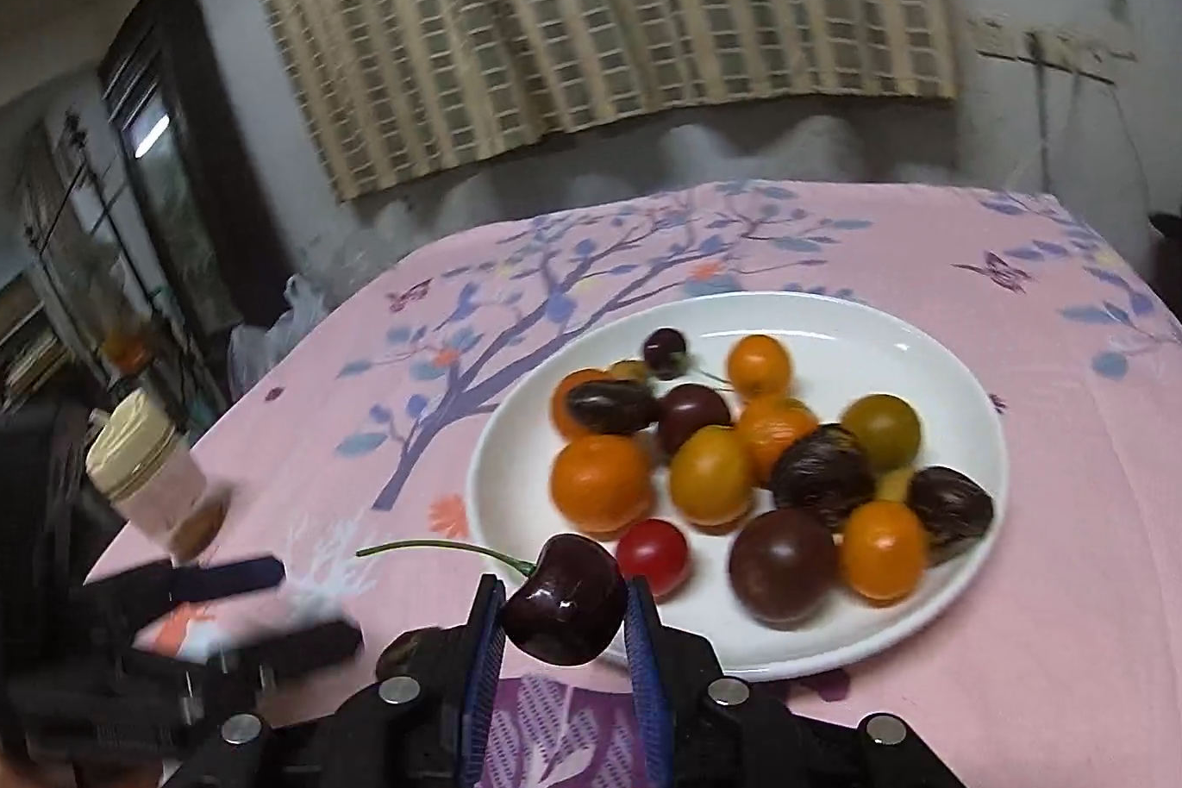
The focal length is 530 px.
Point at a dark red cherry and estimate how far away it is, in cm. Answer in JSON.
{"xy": [567, 599], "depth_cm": 11.1}
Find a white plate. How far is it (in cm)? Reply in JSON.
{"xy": [951, 388], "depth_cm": 21.0}
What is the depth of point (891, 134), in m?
0.712
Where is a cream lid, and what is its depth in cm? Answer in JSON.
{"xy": [133, 434], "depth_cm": 28.6}
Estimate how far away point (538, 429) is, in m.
0.294
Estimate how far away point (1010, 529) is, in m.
0.165
